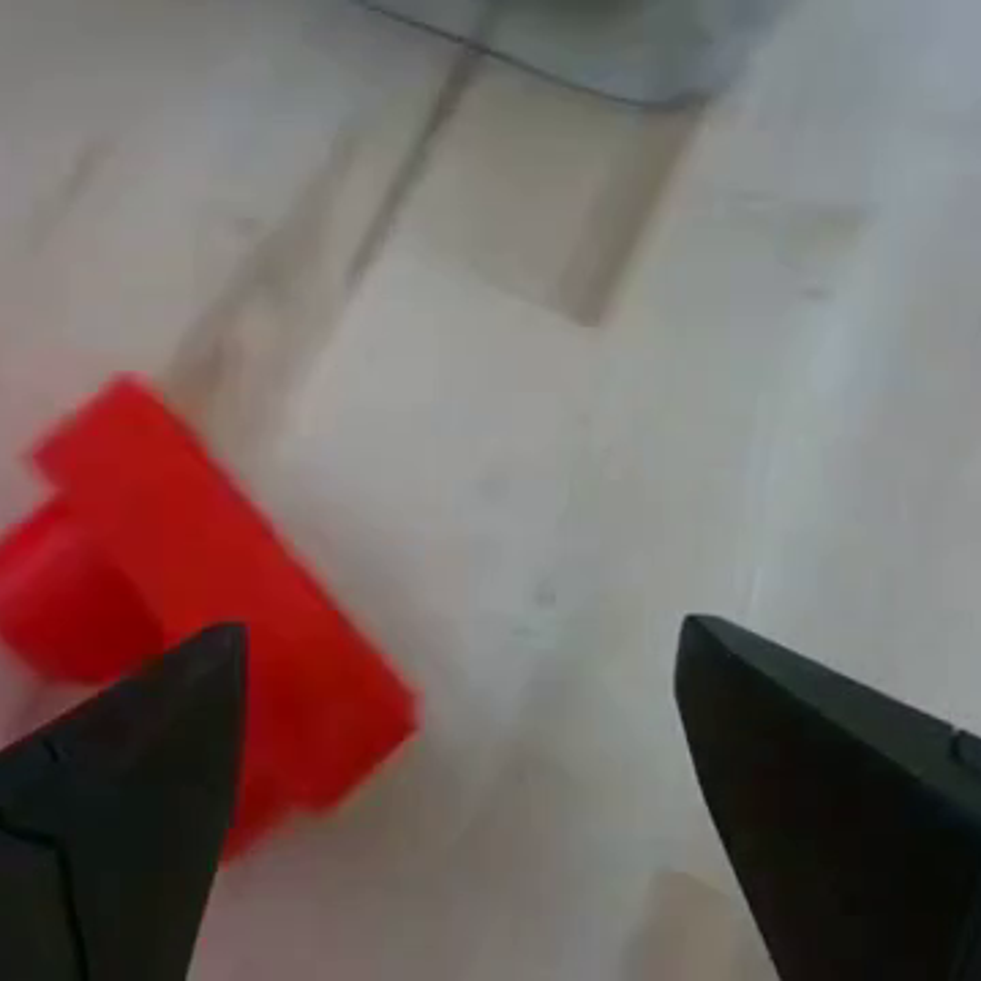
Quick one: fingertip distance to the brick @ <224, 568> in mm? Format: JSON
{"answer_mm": 34}

